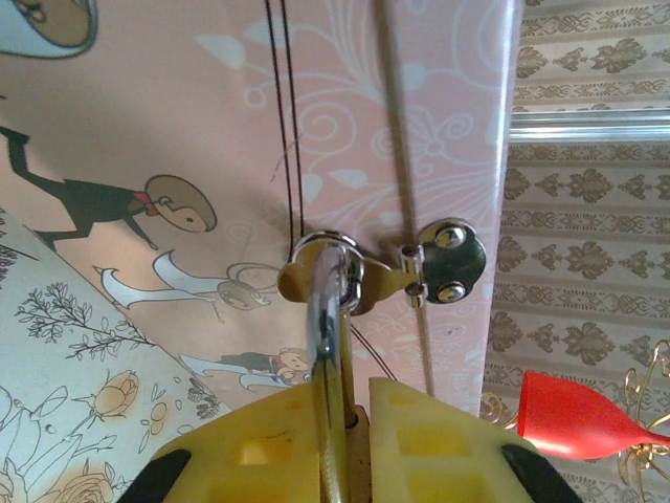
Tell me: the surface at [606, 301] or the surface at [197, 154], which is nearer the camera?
The surface at [197, 154]

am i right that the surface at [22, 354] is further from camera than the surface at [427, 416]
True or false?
True

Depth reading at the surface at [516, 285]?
69.5 centimeters

